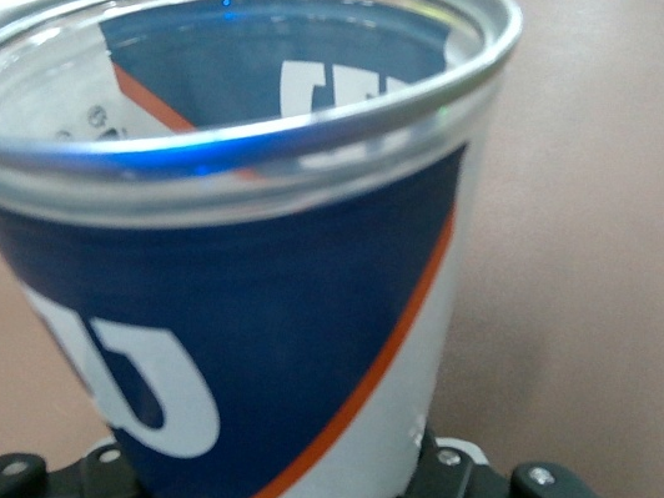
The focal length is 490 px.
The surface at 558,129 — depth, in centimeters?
45.7 centimeters
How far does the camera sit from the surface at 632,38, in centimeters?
61.0 centimeters
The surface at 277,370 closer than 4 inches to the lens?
Yes
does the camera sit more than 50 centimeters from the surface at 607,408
No
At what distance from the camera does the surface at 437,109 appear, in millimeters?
71 millimeters
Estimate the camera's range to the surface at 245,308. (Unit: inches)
2.8 inches
